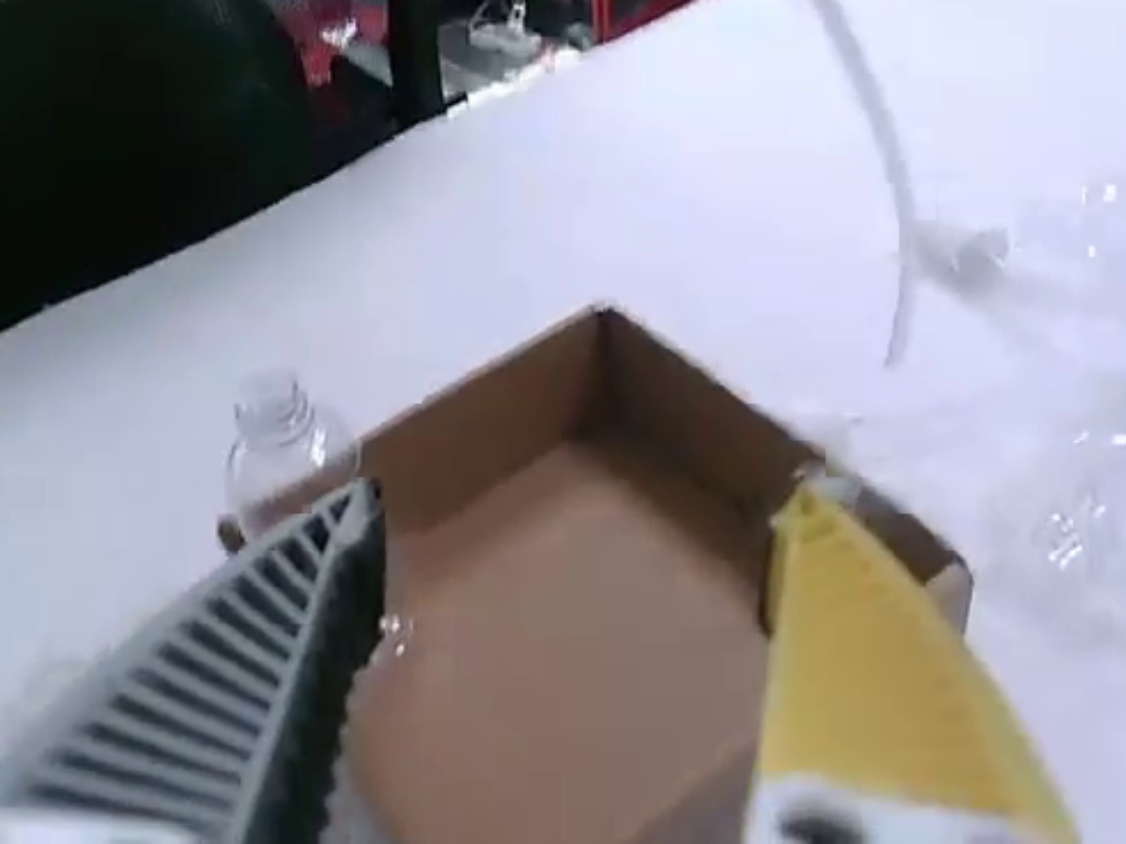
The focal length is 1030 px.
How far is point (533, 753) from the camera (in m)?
0.309
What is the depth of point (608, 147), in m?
0.575
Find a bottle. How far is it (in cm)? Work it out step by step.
Position in the image: (292, 441)
Edges: (228, 471), (331, 411)
Size in pixels = sqrt((331 - 228)^2 + (471 - 411)^2) = 119 px
Real size ≈ 3.5 cm
Distance from the camera = focal length * real size / size in pixels = 1030 * 3.5 / 119 = 30.3 cm
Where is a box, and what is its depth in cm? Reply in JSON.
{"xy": [583, 498], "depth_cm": 37.9}
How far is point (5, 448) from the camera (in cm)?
49.5
